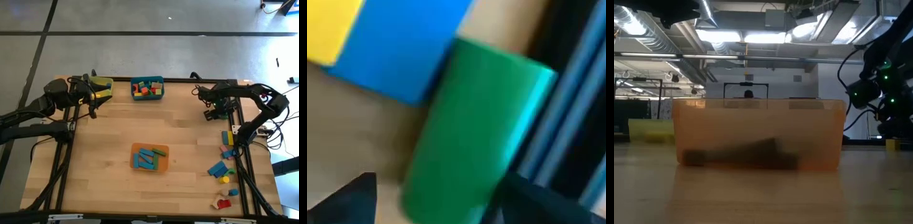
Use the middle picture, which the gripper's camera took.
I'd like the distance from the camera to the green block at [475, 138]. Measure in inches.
3.7 inches
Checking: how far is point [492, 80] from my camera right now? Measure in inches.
3.6 inches
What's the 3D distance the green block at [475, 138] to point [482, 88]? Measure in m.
0.015 meters
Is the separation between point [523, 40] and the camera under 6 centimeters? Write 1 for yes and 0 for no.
0
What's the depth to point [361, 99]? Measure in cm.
9.7 centimeters
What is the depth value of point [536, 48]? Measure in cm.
12.6 centimeters
